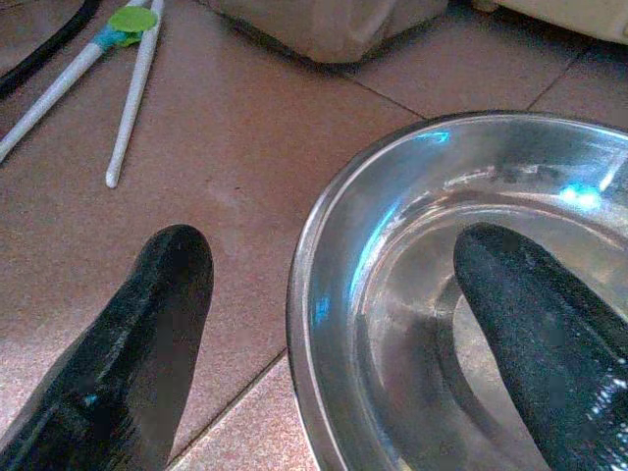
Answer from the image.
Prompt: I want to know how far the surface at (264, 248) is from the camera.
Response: 14.8cm

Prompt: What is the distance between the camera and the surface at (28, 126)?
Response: 17.6cm

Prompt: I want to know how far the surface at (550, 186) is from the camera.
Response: 15.7cm

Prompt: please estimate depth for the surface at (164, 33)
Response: 22.9cm

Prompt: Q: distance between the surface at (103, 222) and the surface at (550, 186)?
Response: 17.6cm

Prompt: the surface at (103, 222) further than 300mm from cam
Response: no

